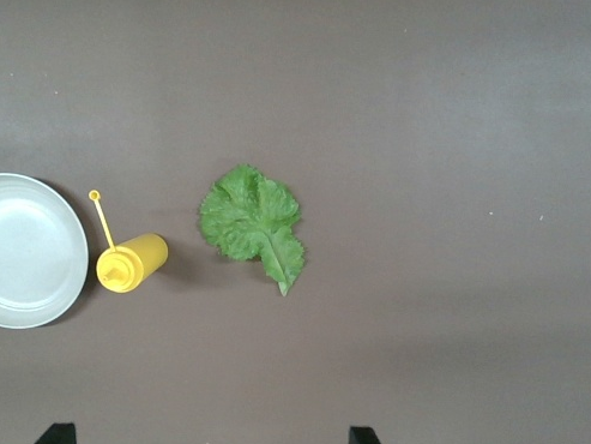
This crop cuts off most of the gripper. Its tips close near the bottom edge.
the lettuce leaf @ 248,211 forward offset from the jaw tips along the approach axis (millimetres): 425
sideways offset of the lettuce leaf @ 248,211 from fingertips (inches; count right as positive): 0.6
